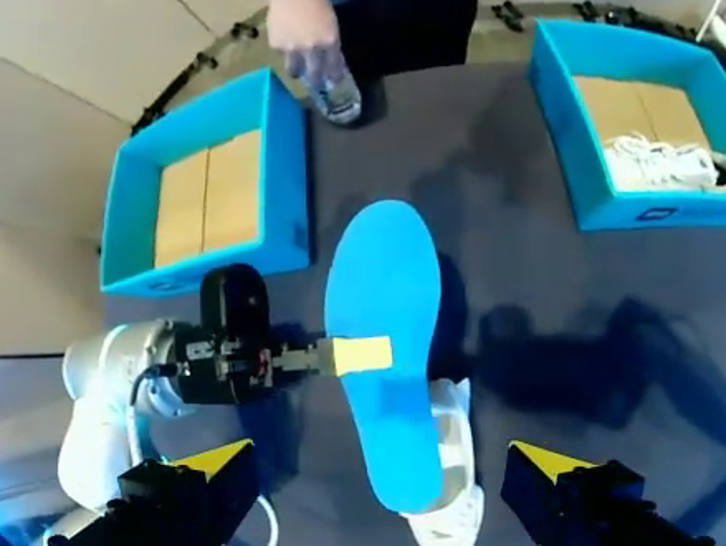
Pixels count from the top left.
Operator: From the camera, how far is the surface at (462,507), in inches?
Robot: roughly 12.8 inches
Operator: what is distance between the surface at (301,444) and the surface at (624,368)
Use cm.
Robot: roughly 50.8 centimeters
